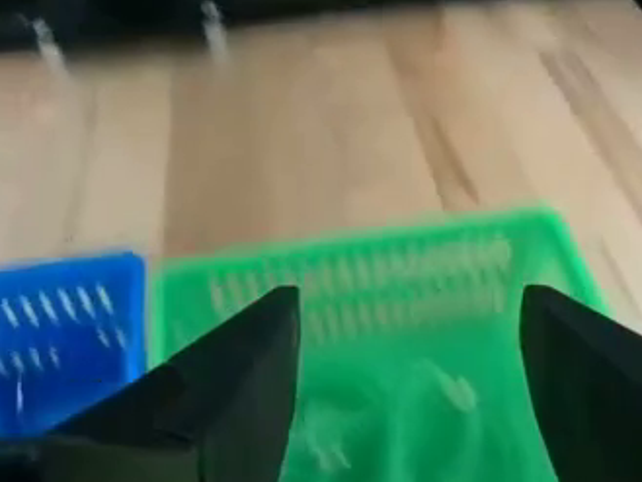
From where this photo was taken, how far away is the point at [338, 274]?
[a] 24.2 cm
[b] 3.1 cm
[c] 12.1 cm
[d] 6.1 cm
a
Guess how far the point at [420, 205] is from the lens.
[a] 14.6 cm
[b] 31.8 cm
b
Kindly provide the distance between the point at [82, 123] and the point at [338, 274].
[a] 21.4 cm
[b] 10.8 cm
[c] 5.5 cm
a
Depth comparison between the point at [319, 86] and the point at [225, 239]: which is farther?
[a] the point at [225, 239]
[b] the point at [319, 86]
b
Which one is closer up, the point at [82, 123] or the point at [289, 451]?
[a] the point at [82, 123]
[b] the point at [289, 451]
b
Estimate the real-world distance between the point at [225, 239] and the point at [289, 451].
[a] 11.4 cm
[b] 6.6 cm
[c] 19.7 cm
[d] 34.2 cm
a
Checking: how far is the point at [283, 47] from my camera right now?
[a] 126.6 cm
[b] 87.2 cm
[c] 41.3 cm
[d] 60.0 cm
c
